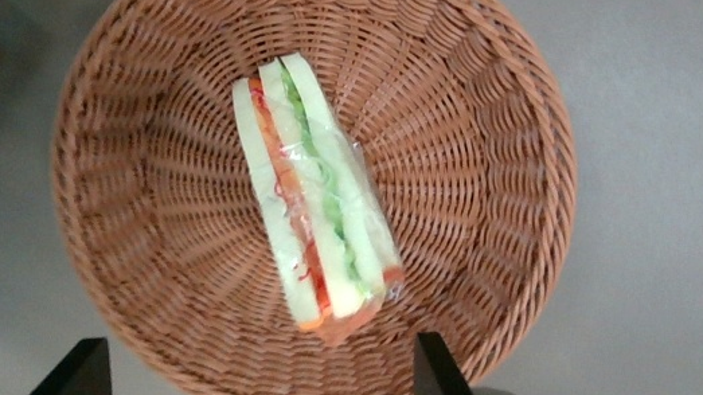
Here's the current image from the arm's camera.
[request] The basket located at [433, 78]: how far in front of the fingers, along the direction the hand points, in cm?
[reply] It's 15.7 cm.
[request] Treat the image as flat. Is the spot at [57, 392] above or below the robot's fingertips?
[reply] In the image, the spot at [57, 392] is below the robot's fingertips.
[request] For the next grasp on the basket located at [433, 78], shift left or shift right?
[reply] Right, I think.
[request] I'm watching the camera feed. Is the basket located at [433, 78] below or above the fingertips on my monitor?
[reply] The basket located at [433, 78] appears above the fingertips in the camera image.
